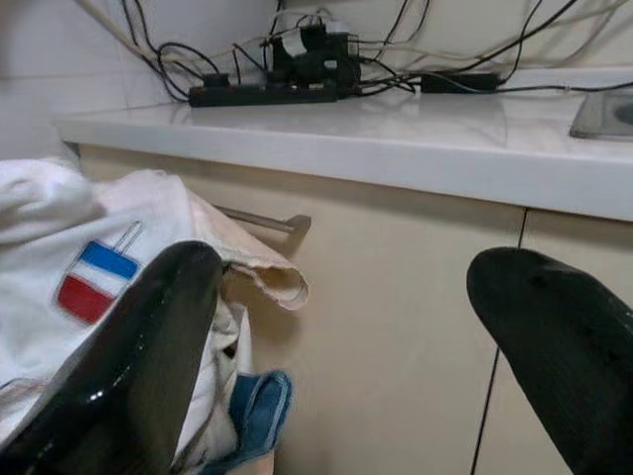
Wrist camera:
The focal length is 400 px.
1. What is the direct line distance between pixel 413,192 and pixel 630,243? Use cm.
around 13.3 cm
2. Who's closer to the camera, pixel 278,21 or pixel 513,172?
pixel 513,172
3. what depth is the metal bar handle at
Use cm.
around 38.3 cm
